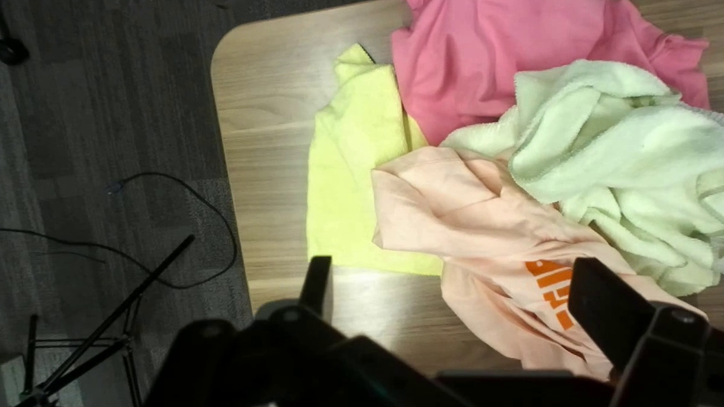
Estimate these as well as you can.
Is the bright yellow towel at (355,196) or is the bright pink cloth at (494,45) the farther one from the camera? the bright yellow towel
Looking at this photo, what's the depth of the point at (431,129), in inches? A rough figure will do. ~17 in
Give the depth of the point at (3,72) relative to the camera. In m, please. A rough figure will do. ~1.34 m
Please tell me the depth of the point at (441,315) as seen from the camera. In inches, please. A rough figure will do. ~19 in
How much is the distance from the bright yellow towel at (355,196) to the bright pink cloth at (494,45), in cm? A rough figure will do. ~19 cm
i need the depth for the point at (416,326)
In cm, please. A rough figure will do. ~48 cm
